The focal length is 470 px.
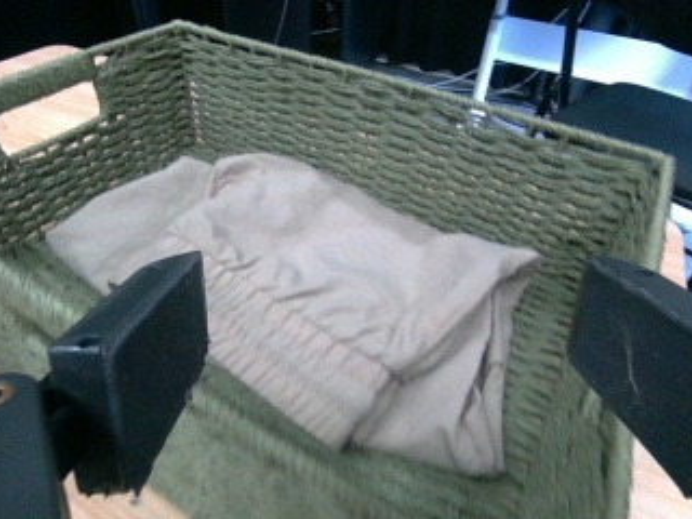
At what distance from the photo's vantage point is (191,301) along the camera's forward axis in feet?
0.283

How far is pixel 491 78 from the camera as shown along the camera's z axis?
201.8 centimetres

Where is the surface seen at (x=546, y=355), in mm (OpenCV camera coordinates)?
(127, 61, 300)

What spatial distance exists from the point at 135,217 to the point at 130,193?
0.067ft

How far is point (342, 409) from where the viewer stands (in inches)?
9.06

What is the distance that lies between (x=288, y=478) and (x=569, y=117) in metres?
1.016

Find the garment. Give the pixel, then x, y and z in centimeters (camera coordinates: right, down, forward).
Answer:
[338, 284], at (-0.5, 1.5, 29.3)

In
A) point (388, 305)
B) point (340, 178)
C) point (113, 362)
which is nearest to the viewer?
point (113, 362)

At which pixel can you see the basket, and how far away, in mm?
(349, 111), 352 mm

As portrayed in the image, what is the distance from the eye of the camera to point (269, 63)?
365 millimetres

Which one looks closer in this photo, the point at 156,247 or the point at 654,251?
the point at 654,251

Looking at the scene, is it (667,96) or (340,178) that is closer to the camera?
(340,178)

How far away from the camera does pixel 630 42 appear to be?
1.551m

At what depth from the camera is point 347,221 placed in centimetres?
35.8

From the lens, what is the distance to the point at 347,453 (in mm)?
250

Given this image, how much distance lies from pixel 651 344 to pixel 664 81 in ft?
6.164

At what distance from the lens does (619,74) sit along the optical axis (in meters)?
1.603

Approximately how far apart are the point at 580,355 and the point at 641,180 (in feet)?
0.770

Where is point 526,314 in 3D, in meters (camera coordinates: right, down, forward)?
(0.124, 0.038, 0.325)
